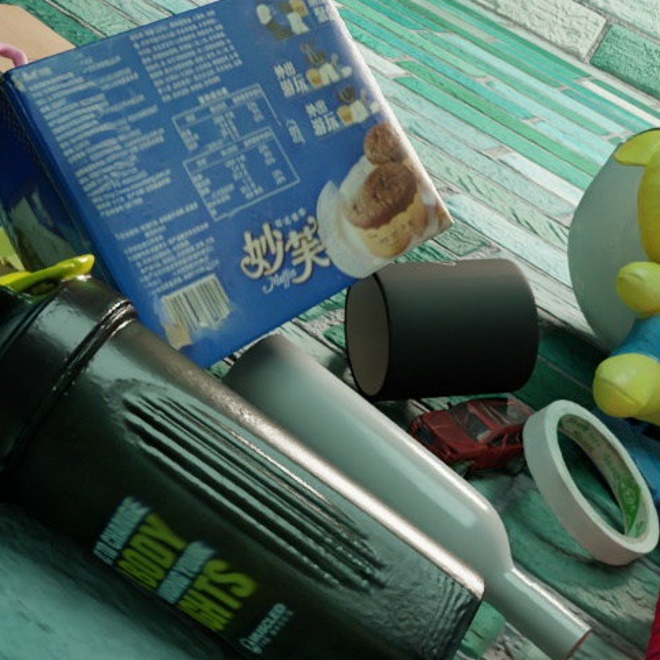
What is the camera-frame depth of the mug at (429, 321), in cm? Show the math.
Edges: (344, 330), (538, 330)
Actual span across the line of sight ~ 11.4 cm
Apparent span = 538 - 344 = 194 px
Focal length ~ 1250 px
Depth = focal length * actual span / apparent span = 1250 * 11.4 / 194 = 73.5 cm
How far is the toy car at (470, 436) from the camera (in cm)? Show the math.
Edges: (409, 423), (534, 411)
Actual span across the line of sight ~ 7.0 cm
Apparent span = sqrt((534 - 409)**2 + (423 - 411)**2) = 126 px
Depth = focal length * actual span / apparent span = 1250 * 7.0 / 126 = 69.4 cm
